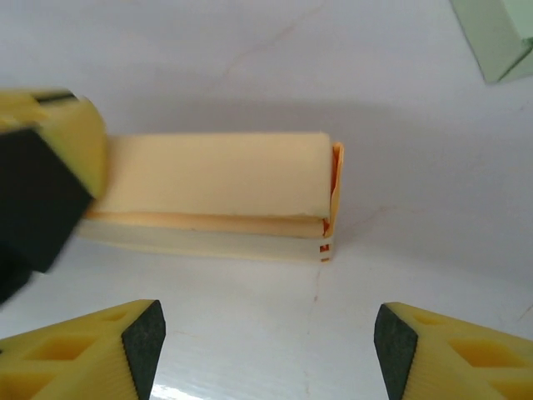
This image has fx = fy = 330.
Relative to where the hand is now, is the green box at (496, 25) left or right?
right
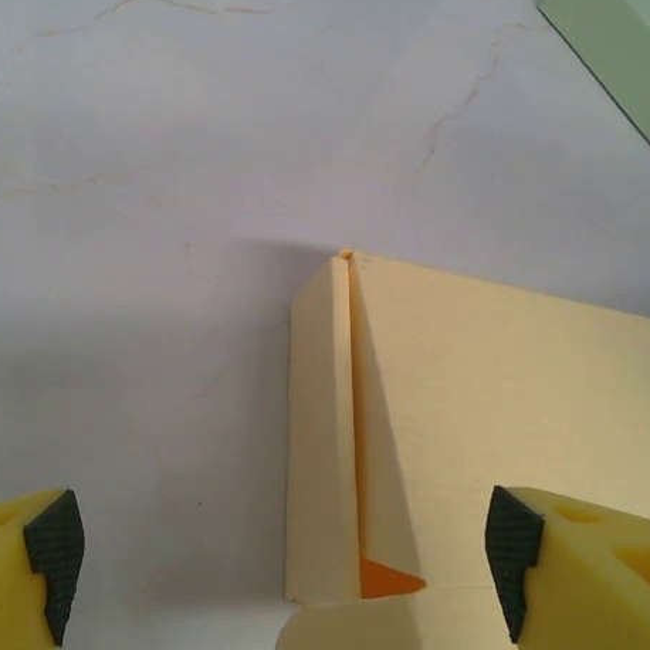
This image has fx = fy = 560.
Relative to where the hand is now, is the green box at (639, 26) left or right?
right
